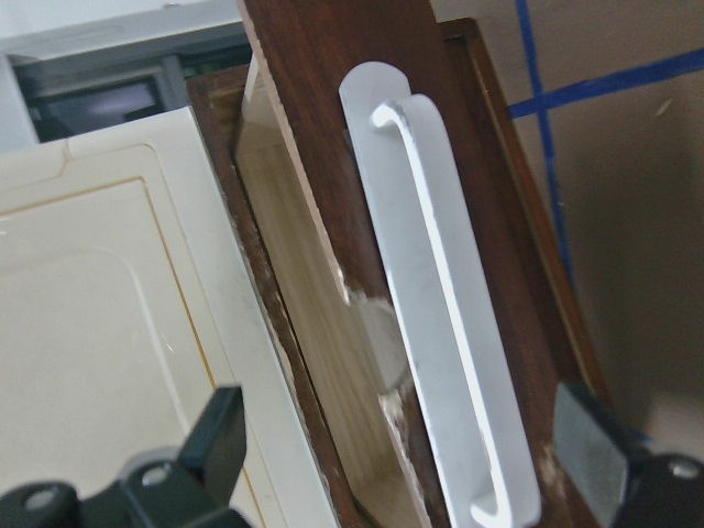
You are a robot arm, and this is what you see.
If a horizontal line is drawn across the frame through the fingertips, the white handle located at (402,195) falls above it.
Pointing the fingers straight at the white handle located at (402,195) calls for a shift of 0.0in to the right and 2.3in up.
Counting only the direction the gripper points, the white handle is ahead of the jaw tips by 0.6in.
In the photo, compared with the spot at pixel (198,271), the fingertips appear lower.
